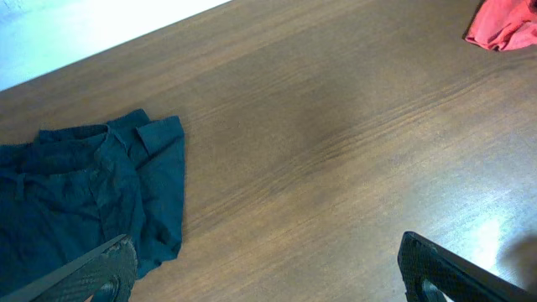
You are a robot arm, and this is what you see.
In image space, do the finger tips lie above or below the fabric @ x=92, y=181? below
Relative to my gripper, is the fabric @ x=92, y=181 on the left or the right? left
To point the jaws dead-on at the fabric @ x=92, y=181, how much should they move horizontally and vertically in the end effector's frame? left 27.0 centimeters, then down 15.1 centimeters
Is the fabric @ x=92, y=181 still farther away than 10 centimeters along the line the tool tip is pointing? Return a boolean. true
